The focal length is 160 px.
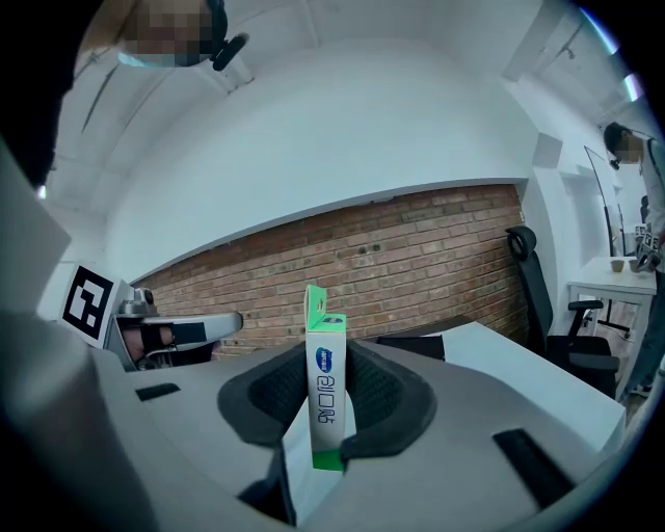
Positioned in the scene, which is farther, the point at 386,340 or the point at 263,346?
the point at 263,346

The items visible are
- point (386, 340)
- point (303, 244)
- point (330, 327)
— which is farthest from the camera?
point (303, 244)

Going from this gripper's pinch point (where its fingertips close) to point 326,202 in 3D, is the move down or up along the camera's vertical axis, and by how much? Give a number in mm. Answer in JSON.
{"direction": "up", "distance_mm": 318}

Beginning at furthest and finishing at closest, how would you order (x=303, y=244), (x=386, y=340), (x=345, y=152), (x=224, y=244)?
1. (x=224, y=244)
2. (x=303, y=244)
3. (x=345, y=152)
4. (x=386, y=340)

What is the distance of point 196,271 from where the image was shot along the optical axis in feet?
3.02

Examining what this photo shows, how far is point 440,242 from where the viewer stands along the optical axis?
27.22 inches

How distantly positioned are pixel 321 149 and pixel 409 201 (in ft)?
1.64

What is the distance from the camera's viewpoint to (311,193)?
2.133 ft

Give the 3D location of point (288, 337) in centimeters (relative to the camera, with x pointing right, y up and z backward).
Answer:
(-24.3, -40.4, -80.9)

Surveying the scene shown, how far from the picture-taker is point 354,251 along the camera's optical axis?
756 millimetres

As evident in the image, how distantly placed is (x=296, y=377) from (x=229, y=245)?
3.333 ft

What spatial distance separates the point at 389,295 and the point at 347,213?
1.488 feet

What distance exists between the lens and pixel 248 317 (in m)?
0.85

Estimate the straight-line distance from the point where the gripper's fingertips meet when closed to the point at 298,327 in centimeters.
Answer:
77.1

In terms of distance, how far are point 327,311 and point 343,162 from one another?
2.334ft

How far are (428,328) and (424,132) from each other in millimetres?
960

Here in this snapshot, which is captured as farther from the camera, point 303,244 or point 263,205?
point 303,244

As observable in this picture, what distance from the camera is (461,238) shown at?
0.67 meters

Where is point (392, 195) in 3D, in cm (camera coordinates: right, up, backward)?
(27.8, 31.8, -66.8)

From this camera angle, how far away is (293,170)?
663mm

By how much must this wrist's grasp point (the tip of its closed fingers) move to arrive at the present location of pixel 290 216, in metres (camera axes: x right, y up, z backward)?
(-0.185, 0.273, -0.587)

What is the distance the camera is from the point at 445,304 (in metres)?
0.69

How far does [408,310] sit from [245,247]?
95.0 cm

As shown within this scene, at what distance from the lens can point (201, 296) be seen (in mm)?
916

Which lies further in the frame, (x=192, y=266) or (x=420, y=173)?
(x=192, y=266)

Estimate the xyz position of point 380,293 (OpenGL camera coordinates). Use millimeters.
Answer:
(236, -142, -738)

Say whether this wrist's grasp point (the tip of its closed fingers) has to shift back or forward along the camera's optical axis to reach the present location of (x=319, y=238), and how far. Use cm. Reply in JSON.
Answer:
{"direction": "forward", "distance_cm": 67.5}
